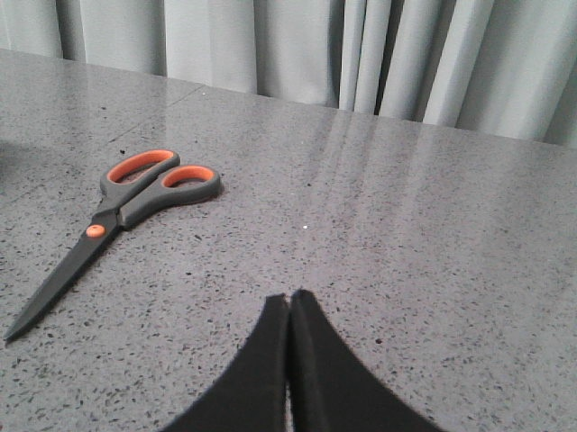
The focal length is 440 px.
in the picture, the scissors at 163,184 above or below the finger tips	above
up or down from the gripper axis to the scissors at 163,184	down
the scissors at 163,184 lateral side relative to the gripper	left
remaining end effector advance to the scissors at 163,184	20.0 centimeters
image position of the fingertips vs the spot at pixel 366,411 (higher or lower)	higher
